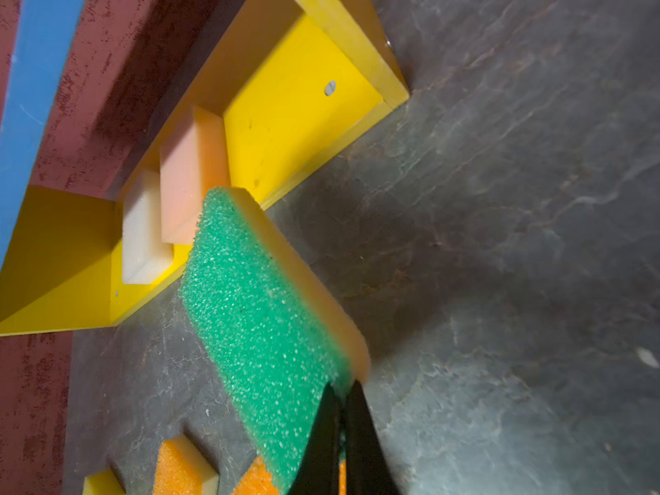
### Where along the depth axis is the green sponge at pixel x=263, y=326, counting from the camera? Don't use digits.
Five inches.

### I'd like the distance from the camera to the point at x=74, y=227. Don't use digits.
Seventeen inches.

### The point at x=76, y=147 is how far from the green sponge at pixel x=263, y=326? Don't use digits.
Twenty-four inches.

### Depth to the point at x=143, y=276, please. Don't use digits.
Twelve inches.

### How far is the point at x=143, y=276 to the point at x=101, y=280? Don't use digits.
Eight inches.

### How far is the point at x=567, y=333 from where the picture was taken? Don't use digits.
Four inches.

### Tell me the distance from the viewpoint to the point at x=569, y=242. Don't use digits.
Four inches.

